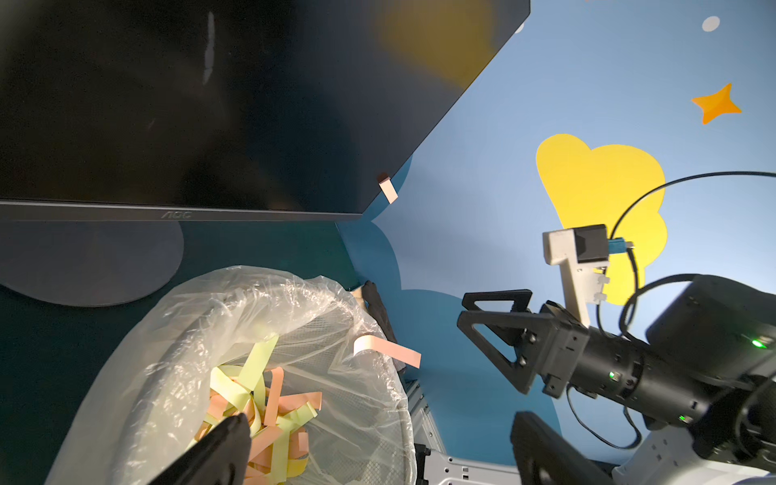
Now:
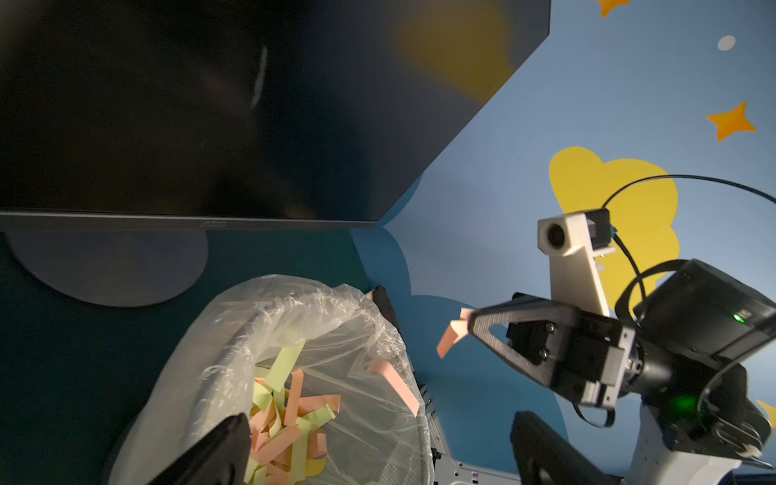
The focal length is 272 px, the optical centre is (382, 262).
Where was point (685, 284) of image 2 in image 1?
moved
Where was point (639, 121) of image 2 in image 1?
[626, 106]
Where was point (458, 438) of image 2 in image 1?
[452, 432]
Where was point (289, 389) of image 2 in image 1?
[270, 388]
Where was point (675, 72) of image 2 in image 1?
[661, 56]
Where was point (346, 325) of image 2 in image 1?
[322, 319]
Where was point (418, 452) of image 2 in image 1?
[400, 448]
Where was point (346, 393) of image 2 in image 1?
[327, 390]
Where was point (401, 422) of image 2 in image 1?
[384, 417]
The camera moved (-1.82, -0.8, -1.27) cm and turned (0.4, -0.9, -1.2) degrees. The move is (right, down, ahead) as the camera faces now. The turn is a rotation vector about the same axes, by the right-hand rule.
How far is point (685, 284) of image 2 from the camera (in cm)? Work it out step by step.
Match in image 1: it moved, so can't triangulate
Depth by eye ~ 23.6 cm
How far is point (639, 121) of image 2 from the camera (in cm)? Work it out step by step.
Match in image 1: (626, 106)
Lens distortion: small, but non-square pixels can throw off triangulation
Depth by eye ~ 51.3 cm
